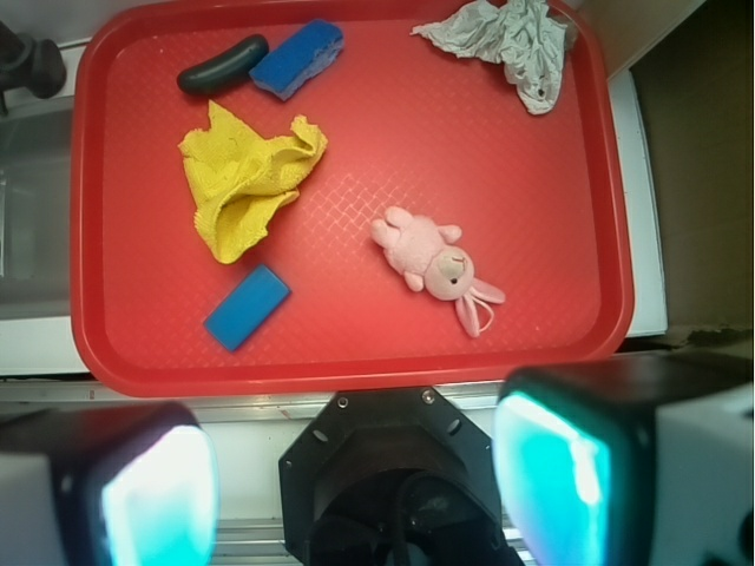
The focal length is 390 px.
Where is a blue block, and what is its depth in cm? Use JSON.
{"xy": [245, 307], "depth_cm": 28.5}
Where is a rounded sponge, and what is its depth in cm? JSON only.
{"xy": [297, 57], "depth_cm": 28.6}
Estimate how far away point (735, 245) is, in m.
0.238
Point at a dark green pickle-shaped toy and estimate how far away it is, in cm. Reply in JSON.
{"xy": [222, 64], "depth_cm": 28.3}
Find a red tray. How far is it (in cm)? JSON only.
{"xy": [472, 353], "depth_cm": 29.1}
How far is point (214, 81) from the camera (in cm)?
28.6
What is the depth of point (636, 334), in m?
0.298
